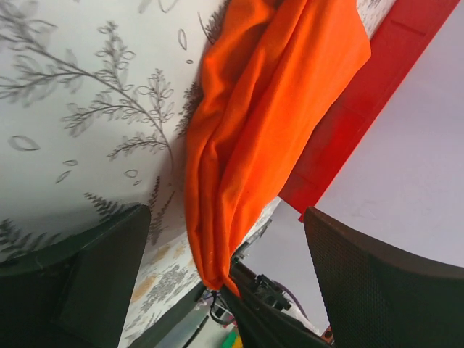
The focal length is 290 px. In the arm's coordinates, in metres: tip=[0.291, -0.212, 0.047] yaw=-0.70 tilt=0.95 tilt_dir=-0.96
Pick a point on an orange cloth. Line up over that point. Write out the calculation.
Orange cloth: at (284, 57)
Where the gripper would land: (223, 210)
Error right in the image ≈ 0.060 m
Error up in the image ≈ 0.053 m
Image right, in the arm's axes = (cos(yaw), sin(yaw)) = (cos(-0.70), sin(-0.70)) = (0.765, -0.644)
Image up, in the arm's axes = (-sin(yaw), cos(yaw)) = (0.644, 0.765)
Move = error right × image right + error up × image up = 0.060 × (0.765, -0.644) + 0.053 × (0.644, 0.765) = (0.080, 0.002) m
Goal = tip + move = (0.291, -0.212) + (0.080, 0.002) = (0.371, -0.210) m
Distance to move = √(0.080² + 0.002²) = 0.080 m
Lined up to begin with (within 0.02 m)? 0.080 ≥ 0.02, so no
